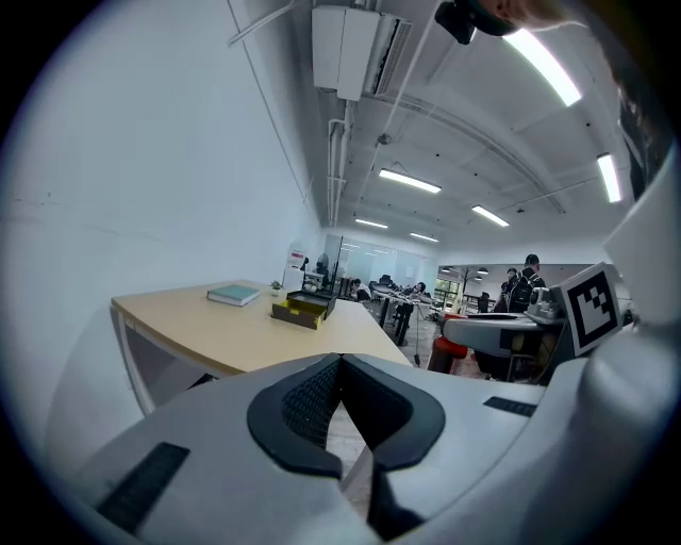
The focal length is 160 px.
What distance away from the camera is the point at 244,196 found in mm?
1081

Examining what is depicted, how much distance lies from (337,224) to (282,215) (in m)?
3.46

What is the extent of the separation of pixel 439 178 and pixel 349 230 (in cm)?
309.3

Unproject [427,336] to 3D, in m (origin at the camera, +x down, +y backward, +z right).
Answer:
(1.356, -2.922, 1.773)

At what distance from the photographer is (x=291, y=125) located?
4.750ft

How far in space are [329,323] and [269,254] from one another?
4.952 ft

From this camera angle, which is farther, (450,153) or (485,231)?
(485,231)

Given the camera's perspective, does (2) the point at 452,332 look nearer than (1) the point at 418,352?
Yes

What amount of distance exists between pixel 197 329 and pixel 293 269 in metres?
2.37

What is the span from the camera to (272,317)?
59.9 cm

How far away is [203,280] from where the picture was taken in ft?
2.69

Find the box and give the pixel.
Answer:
(302, 310)

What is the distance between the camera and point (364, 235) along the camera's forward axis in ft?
17.17

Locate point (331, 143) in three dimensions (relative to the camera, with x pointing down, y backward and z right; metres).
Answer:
(-1.931, -2.055, -0.136)

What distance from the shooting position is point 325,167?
4169 millimetres

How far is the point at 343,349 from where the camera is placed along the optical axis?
47.5cm

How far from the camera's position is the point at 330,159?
2.46m

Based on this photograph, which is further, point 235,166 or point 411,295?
point 411,295
